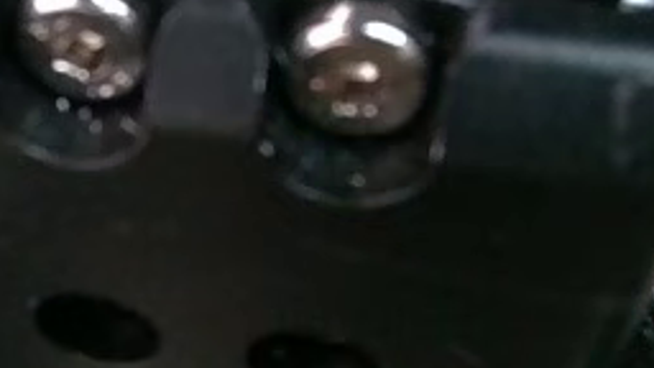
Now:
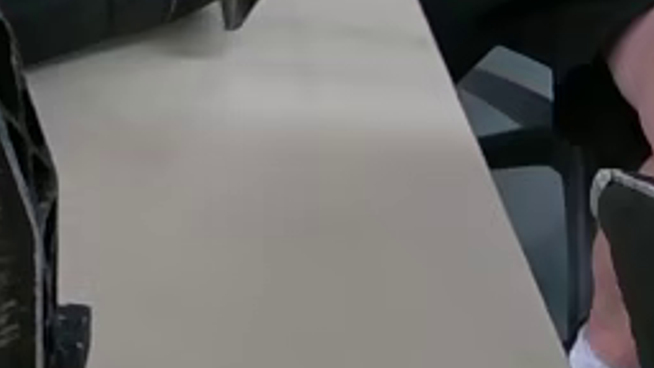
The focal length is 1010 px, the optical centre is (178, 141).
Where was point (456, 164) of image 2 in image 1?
out of view
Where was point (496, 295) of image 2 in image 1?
out of view
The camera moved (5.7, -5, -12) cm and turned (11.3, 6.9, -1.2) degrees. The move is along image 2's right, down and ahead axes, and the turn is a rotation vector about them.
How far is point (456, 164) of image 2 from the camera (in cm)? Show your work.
Match in image 1: out of view, so can't triangulate
Estimated depth ~ 33.6 cm
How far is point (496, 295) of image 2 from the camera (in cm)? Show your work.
Match in image 1: out of view, so can't triangulate
Estimated depth ~ 29.0 cm
